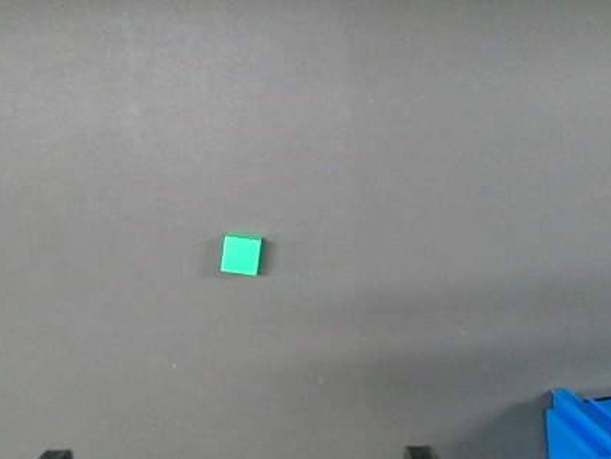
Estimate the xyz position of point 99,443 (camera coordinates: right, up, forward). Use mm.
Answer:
(-230, -238, 598)

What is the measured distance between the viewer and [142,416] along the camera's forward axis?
0.59 metres

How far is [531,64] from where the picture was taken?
564 millimetres

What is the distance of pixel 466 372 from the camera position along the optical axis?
23.52 inches

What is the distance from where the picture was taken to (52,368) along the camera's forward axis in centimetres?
58.6

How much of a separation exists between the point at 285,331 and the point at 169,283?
132 millimetres

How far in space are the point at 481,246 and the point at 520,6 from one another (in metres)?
0.23

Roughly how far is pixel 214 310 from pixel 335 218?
0.16 m

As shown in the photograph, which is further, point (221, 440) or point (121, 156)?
point (221, 440)

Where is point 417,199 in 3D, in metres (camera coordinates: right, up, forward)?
(0.112, 0.029, 0.576)

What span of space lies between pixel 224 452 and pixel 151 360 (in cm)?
13.1

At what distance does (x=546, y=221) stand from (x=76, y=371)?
1.697 ft

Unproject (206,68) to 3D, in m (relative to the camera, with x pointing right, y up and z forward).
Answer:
(-0.097, 0.155, 0.556)

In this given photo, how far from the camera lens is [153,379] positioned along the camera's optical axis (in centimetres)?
59.1

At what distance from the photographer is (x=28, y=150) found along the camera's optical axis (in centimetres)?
55.9

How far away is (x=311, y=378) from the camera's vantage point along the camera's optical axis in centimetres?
59.5

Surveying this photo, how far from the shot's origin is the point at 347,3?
553 millimetres

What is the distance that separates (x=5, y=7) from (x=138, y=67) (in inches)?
5.49

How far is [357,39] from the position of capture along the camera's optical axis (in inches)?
21.92
